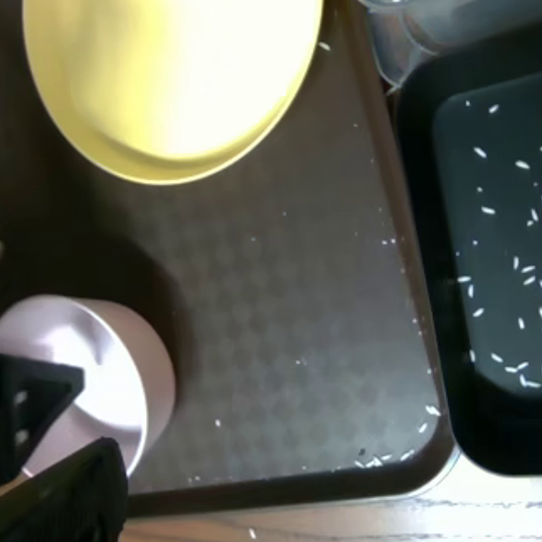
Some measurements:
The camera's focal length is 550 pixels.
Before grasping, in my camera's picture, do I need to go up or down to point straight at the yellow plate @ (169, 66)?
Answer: up
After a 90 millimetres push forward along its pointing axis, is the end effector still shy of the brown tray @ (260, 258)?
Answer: yes
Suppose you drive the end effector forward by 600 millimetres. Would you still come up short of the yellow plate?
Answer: no
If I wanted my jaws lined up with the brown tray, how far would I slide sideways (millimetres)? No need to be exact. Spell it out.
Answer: forty-four millimetres to the left
